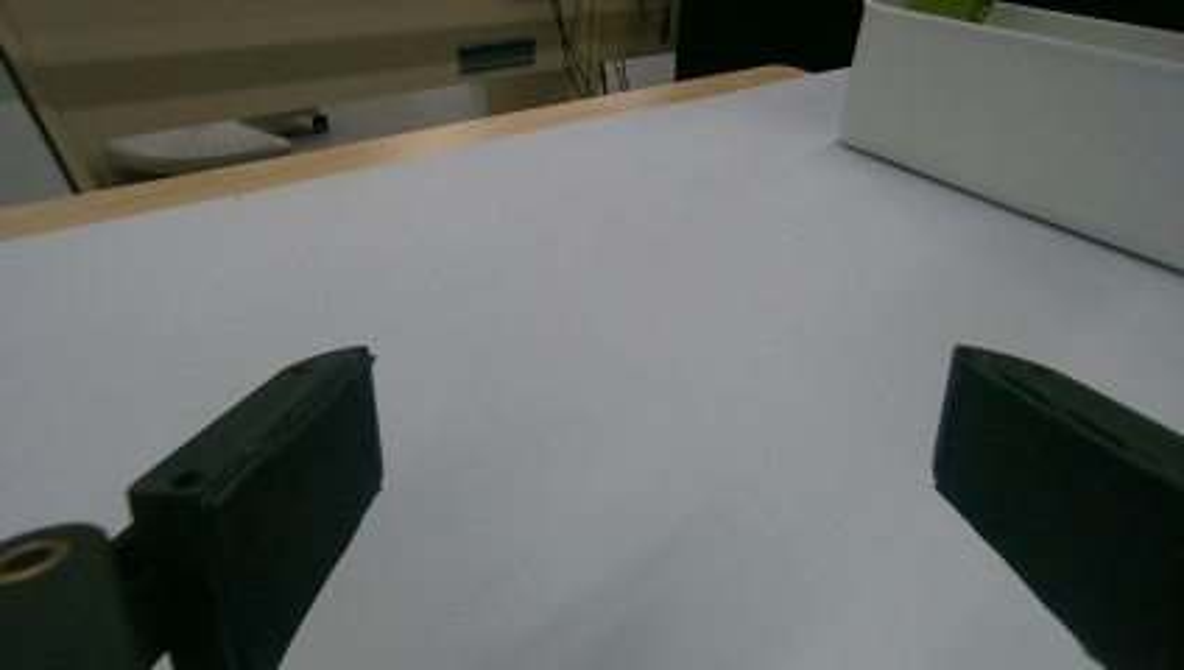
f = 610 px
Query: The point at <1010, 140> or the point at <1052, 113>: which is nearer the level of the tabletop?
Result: point at <1010, 140>
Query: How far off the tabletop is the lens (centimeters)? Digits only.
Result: 16.1
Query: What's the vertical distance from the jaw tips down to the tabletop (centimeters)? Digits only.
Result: 8.5
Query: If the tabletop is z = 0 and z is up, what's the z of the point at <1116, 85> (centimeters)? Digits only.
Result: 8.1
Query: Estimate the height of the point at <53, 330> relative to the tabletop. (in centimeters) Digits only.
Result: 0.0
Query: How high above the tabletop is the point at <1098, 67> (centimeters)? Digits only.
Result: 8.7
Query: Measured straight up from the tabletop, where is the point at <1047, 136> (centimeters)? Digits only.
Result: 4.9
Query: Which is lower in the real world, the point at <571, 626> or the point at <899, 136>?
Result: point at <571, 626>
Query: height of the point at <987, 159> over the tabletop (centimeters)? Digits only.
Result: 2.7
